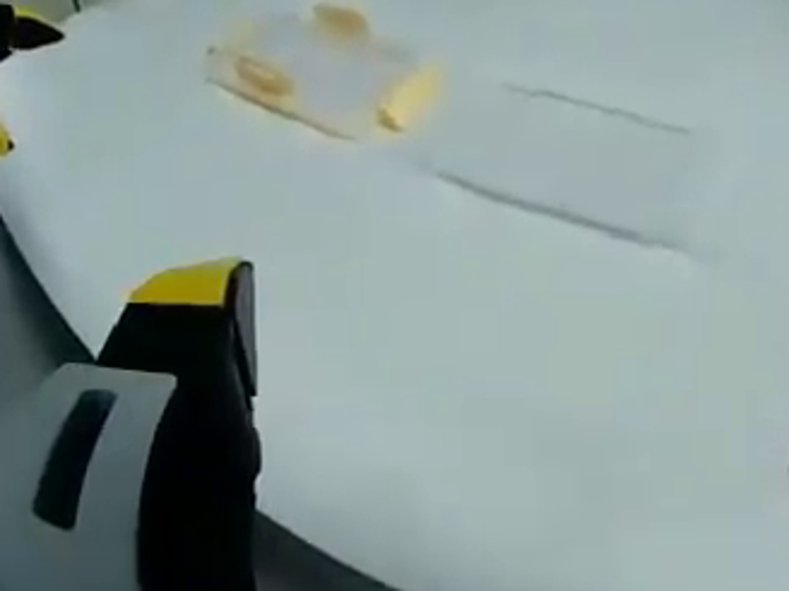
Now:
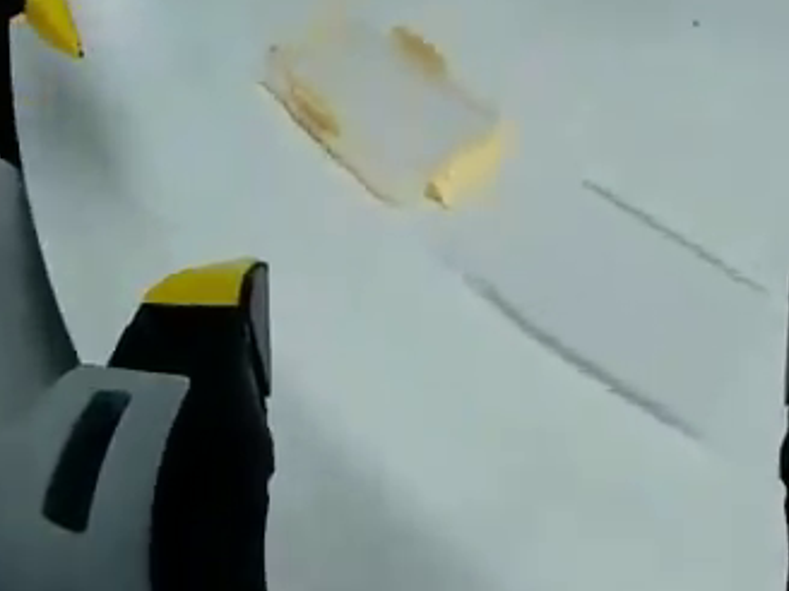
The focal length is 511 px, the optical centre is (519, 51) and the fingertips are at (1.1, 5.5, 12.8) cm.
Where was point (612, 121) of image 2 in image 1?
[522, 43]
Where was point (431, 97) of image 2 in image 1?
[360, 56]
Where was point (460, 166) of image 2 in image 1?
[401, 96]
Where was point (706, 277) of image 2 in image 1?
[639, 134]
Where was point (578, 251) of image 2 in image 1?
[522, 135]
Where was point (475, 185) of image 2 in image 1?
[421, 109]
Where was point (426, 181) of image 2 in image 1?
[378, 112]
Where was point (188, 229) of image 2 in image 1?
[165, 202]
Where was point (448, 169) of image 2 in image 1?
[392, 100]
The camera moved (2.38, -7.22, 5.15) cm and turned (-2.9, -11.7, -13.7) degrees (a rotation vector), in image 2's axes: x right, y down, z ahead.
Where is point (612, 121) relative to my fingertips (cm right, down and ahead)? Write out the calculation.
Same point in image 1: (522, 43)
Lens distortion: small
Without the rotation = (522, 43) rotated by (2.9, 11.7, 13.7) degrees = (632, 30)
Shift in y = 30 − 121 = -91 px
Pixels from centre = 30 − 51 = -21 px
Depth = (focal length × move down − pixels from centre × move ahead) ÷ shift = (511 × (-7.22) − (-21) × 5.15) ÷ (-91) = (-3689.42 − (-108.15)) ÷ (-91) = -3581.27 ÷ (-91) = 39.4 cm
Right of the camera = (x − centre x) × depth ÷ focal length = (612 − 519) × 39.4 ÷ 511 = 7.2 cm
Down from the camera = (y − centre y) × depth ÷ focal length = (121 − 51) × 39.4 ÷ 511 = 5.4 cm
From the fingertips = (right, down, depth) − fingertips = (7.2, 5.4, 39.4) − (1.1, 5.5, 12.8) = (6.1, -0.1, 26.6) cm
Would closing now pinch that exact spot? no
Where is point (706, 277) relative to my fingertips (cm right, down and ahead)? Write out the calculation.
Same point in image 1: (639, 134)
Lens distortion: too large to triangulate
Estimated depth ≈ 28.0 cm
Right of the camera ≈ 11.6 cm
Down from the camera ≈ 14.1 cm
From the fingertips = (right, down, depth) − fingertips = (11.6, 14.1, 28.0) − (1.1, 5.5, 12.8) = (10.5, 8.6, 15.2) cm
Would closing now pinch that exact spot? no
